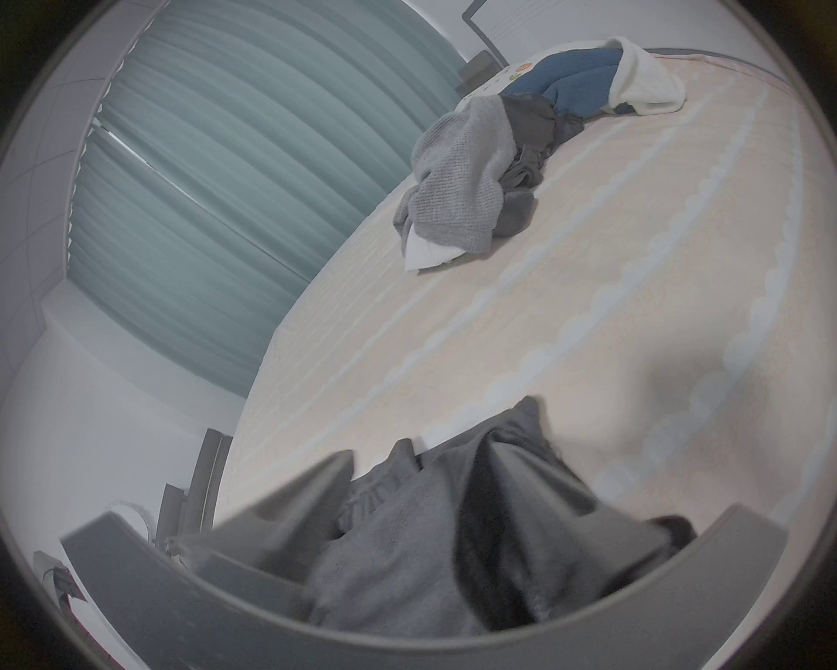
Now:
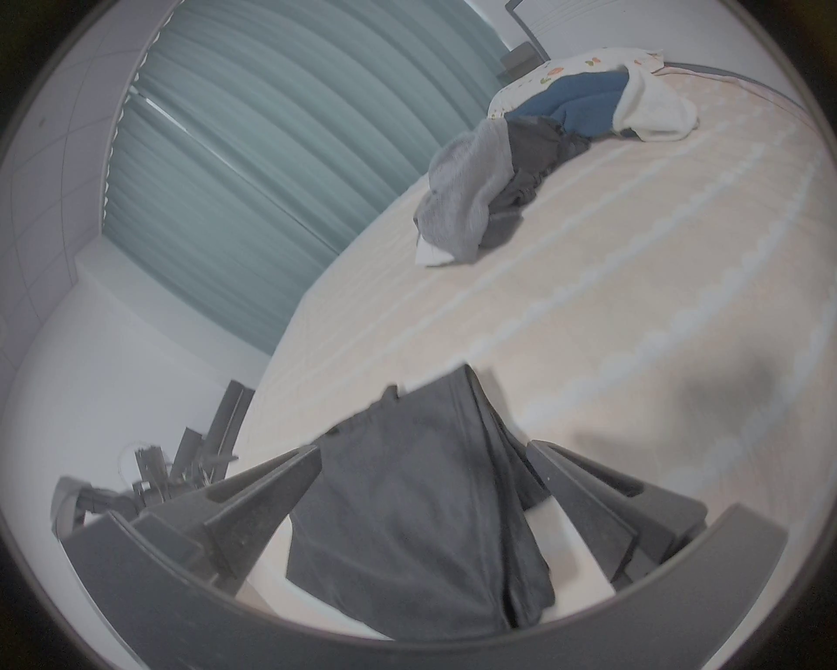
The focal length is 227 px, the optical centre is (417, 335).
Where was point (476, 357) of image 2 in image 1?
[536, 379]
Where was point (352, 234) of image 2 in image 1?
[321, 261]
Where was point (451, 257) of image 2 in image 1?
[459, 250]
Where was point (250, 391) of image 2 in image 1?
[228, 439]
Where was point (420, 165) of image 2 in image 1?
[386, 184]
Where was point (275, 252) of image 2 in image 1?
[243, 287]
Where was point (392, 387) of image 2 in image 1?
[405, 443]
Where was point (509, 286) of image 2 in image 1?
[555, 274]
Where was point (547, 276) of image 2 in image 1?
[605, 254]
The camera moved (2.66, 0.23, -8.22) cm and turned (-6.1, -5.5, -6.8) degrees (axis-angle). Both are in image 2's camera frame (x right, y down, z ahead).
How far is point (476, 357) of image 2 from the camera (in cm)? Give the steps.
Same point in image 1: (536, 379)
Lens distortion: too large to triangulate
Estimated depth ≈ 19.6 cm
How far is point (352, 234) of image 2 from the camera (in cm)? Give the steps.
Same point in image 1: (321, 261)
Lens distortion: small
With the camera's turn undone = (321, 261) rotated by (6.1, 5.5, 6.8) degrees = (353, 226)
Shift in y = 226 - 234 = -8 px, too small to triangulate
Estimated depth ≈ 147.9 cm
